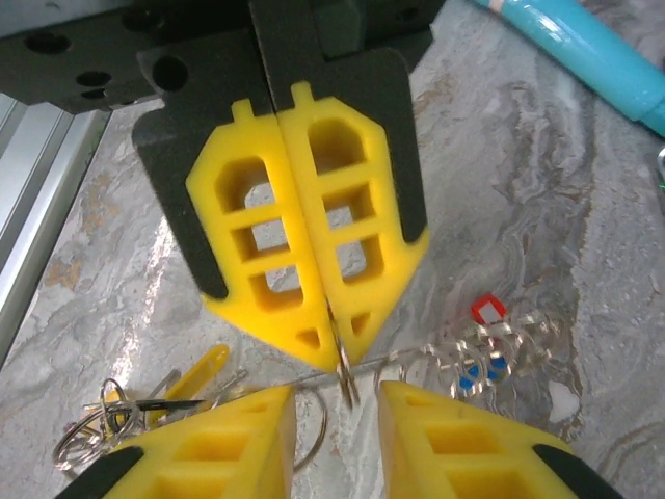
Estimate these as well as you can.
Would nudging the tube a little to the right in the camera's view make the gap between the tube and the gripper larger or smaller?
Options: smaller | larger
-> larger
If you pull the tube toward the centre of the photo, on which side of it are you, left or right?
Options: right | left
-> left
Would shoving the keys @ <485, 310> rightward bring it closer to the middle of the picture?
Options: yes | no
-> no
